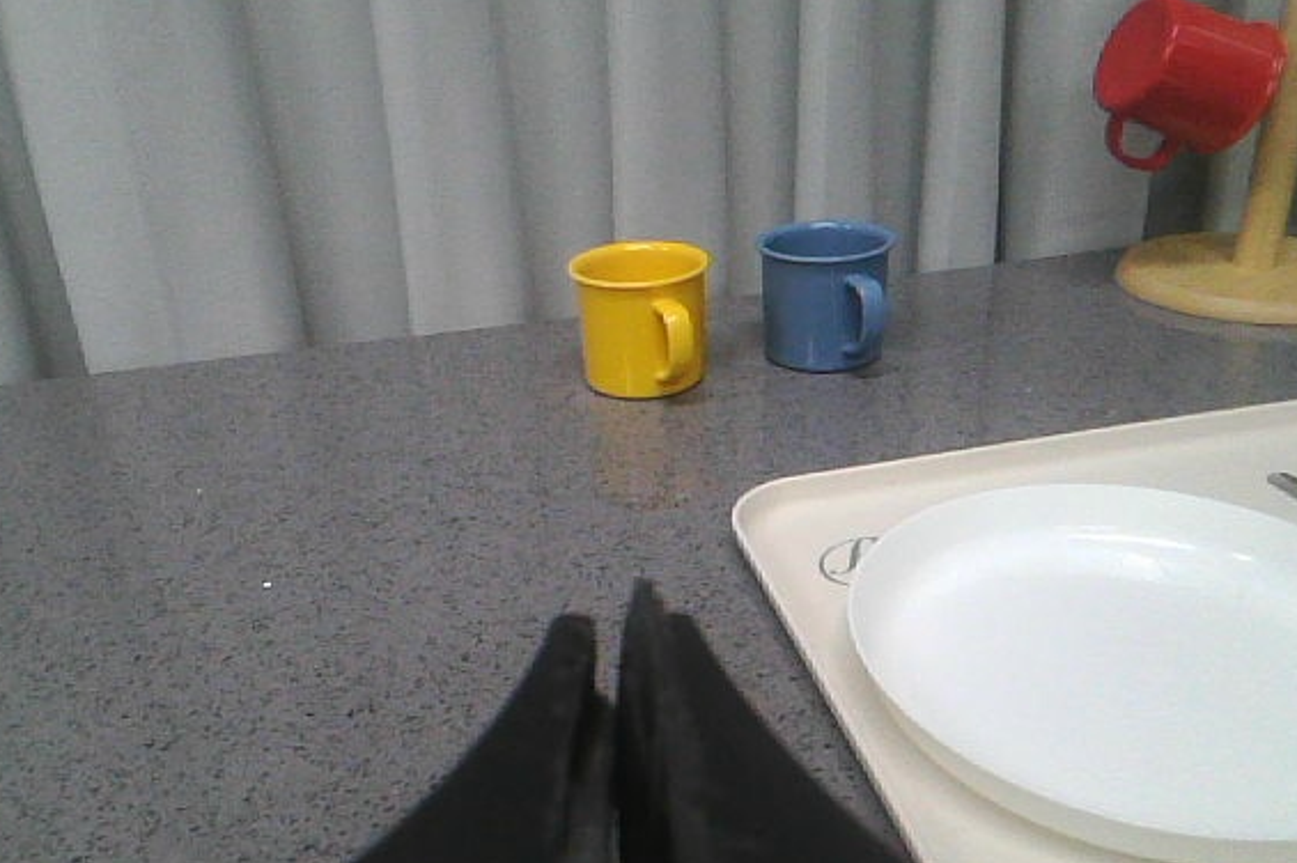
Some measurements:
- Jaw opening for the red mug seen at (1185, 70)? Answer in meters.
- About 0.093 m.
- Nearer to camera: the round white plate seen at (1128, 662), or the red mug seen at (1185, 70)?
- The round white plate.
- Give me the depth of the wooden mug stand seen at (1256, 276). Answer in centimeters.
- About 69.6 cm.
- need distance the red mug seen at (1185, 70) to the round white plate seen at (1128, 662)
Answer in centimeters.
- About 38.4 cm.
